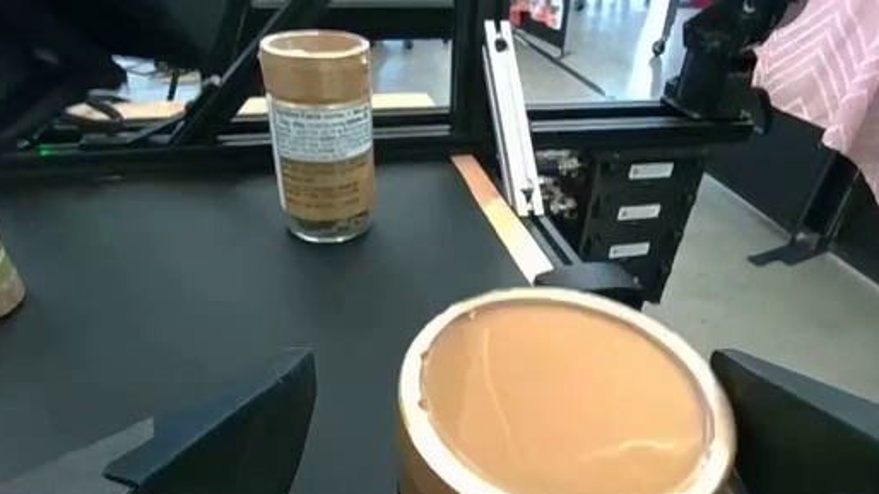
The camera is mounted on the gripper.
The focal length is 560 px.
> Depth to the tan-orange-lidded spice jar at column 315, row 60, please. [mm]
282 mm.
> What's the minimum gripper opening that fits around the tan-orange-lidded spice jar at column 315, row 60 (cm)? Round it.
6 cm.
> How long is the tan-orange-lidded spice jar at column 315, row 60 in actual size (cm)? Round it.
12 cm.
